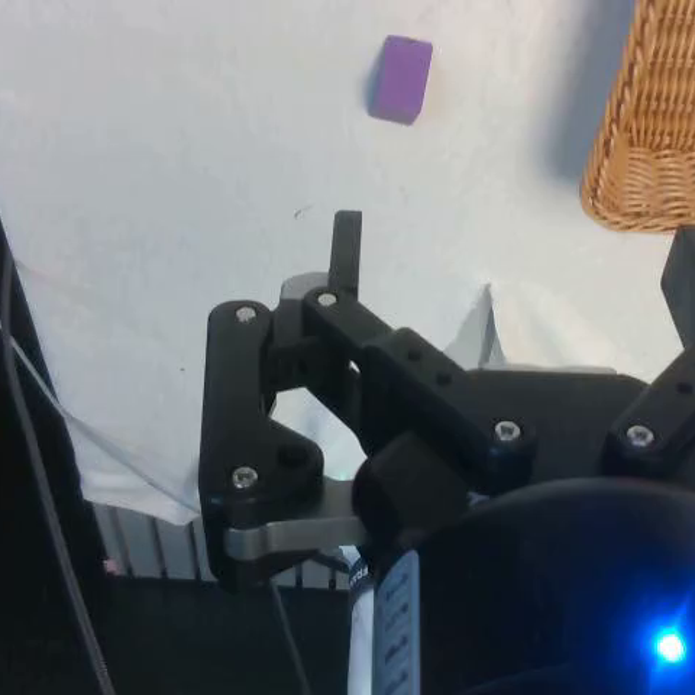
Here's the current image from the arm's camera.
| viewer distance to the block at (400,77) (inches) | 21.3 |
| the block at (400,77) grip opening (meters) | 0.029 |
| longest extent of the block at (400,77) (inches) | 1.9 |
